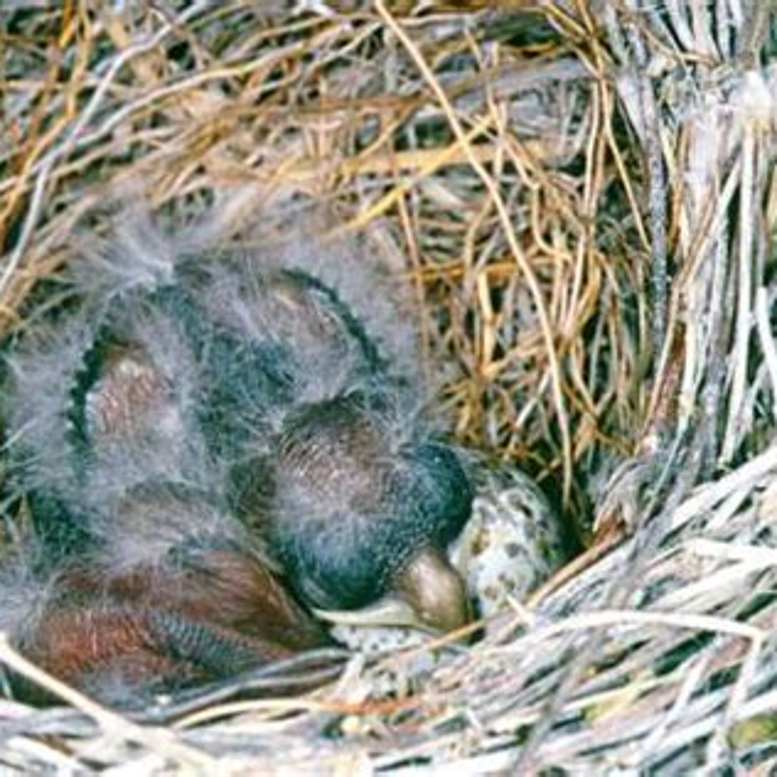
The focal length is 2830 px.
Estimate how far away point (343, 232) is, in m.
0.263
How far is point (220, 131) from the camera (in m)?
0.265
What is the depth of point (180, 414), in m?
0.243
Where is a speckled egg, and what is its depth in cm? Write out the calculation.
Pixel: (478, 556)
Edge pixels: (360, 650), (547, 500)
Apparent size = √((547 - 360)² + (650 - 500)²) = 240 px
Physical size ≈ 2.0 cm
Distance = focal length × physical size / apparent size = 2830 × 2.0 / 240 = 23.6 cm
